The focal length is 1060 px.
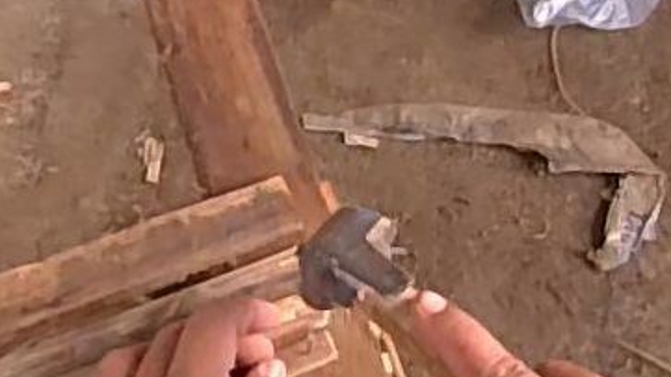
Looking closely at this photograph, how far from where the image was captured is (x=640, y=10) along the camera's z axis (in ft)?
3.29

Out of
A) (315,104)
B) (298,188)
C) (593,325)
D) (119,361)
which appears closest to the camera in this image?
(119,361)

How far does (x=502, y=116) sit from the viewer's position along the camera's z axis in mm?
967

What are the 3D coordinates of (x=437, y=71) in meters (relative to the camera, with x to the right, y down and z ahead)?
(0.097, -0.111, 0.992)

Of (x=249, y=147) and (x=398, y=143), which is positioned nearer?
(x=249, y=147)

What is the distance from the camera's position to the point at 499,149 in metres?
0.95

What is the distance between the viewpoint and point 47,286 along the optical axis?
19.65 inches

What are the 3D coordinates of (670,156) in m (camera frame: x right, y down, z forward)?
(0.309, -0.029, 0.954)

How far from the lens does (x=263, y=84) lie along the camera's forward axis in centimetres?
55.4

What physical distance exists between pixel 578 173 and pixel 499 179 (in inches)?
2.91

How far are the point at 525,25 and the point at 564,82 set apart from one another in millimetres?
69

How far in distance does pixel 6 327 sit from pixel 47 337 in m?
0.02

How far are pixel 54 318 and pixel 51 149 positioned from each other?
1.588ft

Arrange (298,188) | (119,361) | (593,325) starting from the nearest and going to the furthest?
(119,361) < (298,188) < (593,325)

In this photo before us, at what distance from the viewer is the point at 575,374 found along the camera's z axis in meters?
0.40

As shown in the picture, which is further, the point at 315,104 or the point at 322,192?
the point at 315,104

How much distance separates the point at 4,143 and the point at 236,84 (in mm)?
473

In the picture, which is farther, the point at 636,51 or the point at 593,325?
the point at 636,51

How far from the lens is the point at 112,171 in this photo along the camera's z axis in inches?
37.18

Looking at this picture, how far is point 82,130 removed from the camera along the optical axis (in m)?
0.96

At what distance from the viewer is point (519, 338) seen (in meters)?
0.88

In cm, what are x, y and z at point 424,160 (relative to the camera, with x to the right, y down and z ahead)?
(8.1, -2.5, 95.0)

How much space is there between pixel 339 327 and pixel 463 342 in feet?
0.41
